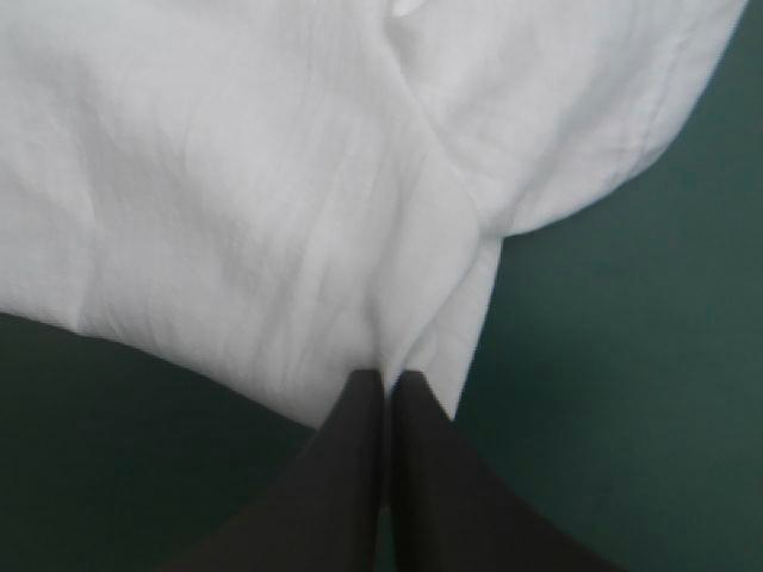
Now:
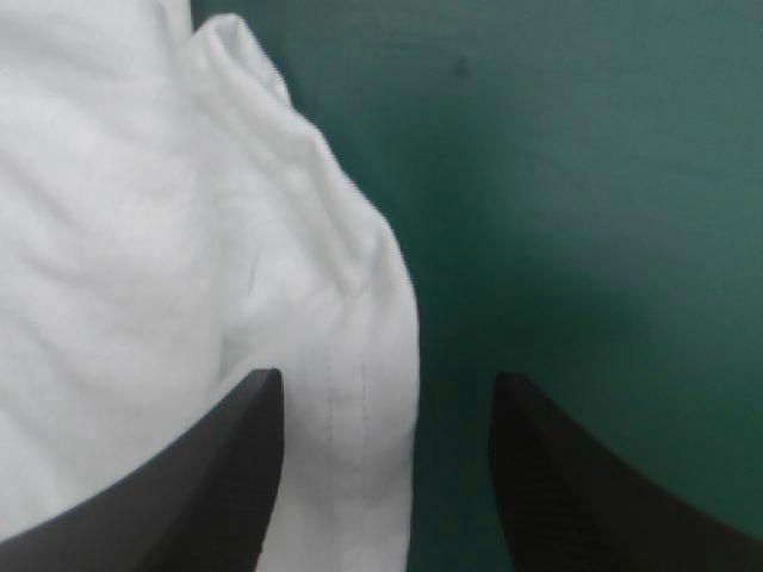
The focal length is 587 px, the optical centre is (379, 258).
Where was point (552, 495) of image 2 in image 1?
on the gripper
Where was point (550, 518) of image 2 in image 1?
on the gripper
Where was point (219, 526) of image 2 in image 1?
on the gripper
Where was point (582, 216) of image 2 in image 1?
[746, 254]
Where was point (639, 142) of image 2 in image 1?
out of view
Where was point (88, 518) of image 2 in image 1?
on the gripper
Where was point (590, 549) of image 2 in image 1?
on the gripper
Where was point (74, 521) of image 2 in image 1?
on the gripper
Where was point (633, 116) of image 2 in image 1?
out of view
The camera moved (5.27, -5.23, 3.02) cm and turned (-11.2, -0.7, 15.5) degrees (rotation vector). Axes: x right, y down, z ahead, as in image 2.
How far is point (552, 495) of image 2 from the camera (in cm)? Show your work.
Same point in image 1: it moves with the camera, so can't triangulate
Depth by eye ≈ 8.5 cm
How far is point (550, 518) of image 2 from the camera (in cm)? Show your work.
Same point in image 1: it moves with the camera, so can't triangulate
Depth by eye ≈ 8.6 cm
